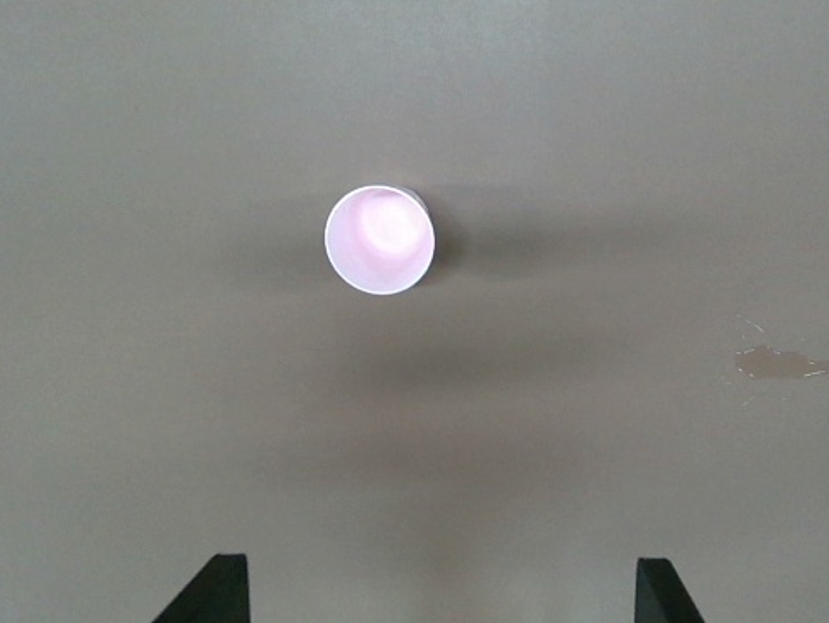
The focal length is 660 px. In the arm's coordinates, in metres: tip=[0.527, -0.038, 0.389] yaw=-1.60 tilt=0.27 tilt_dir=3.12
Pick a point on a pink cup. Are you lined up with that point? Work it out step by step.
Pink cup: pixel (378, 232)
Where the gripper would land: (471, 228)
Offset right in the picture ≈ -0.076 m
Offset up in the picture ≈ 0.001 m
Picture right, in the arm's axes = (cos(yaw), sin(yaw)) = (cos(-1.60), sin(-1.60)) = (-0.029, -1.000)
Picture up, in the arm's axes = (-sin(yaw), cos(yaw)) = (1.000, -0.029)
Move = offset right × picture right + offset up × picture up = -0.076 × (-0.029, -1.000) + 0.001 × (1.000, -0.029) = (0.003, 0.076) m
Target = tip + move = (0.527, -0.038) + (0.003, 0.076) = (0.530, 0.038) m
Length of the move = √(0.003² + 0.076²) = 0.076 m
Lined up (within 0.02 m)? 0.076 ≥ 0.02, so no
